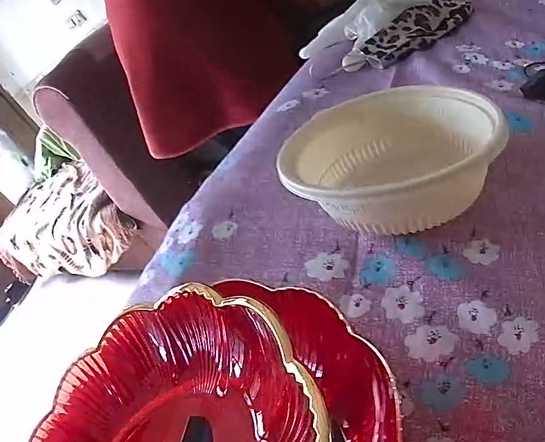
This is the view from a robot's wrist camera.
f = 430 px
Estimate the camera's range to the purple flowered cloth at (504, 429). Use a full sentence.
The range from the camera to the purple flowered cloth at (504, 429) is 0.147 metres.
Looking at this photo, what's the depth of the surface at (47, 26)? Use a full sentence.
The distance from the camera to the surface at (47, 26) is 2.224 metres.
From the camera, how far is the surface at (237, 212)? Use a full sentence.
Looking through the camera, the surface at (237, 212) is about 0.340 metres away.
what is the distance from camera to the surface at (38, 241) minus the distance to the surface at (415, 141)
Use a full sentence.
The extra depth of the surface at (38, 241) over the surface at (415, 141) is 1.613 metres.
What's the range from the camera to the surface at (383, 148)? Use a full sentence.
The camera's distance to the surface at (383, 148) comes out to 0.312 metres.
Please compare the surface at (535, 325) and the surface at (73, 269) and say which is nearer to the camera. Use a full sentence.
The nearer to the camera, of the surface at (535, 325) and the surface at (73, 269), is the surface at (535, 325).
